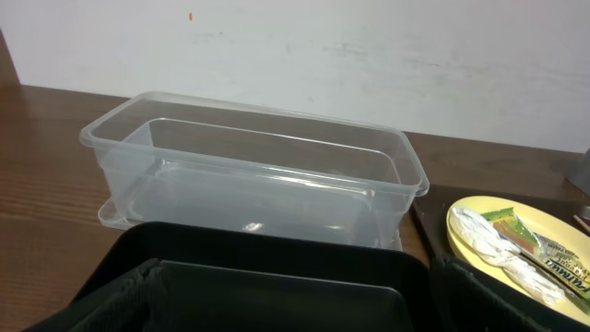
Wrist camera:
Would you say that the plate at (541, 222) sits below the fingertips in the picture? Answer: No.
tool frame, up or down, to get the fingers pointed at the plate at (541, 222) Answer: Down.
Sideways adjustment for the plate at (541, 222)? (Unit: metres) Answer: 0.314 metres to the right.
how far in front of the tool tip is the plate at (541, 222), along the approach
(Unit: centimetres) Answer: 24.0 centimetres.
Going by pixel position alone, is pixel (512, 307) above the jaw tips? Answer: No.
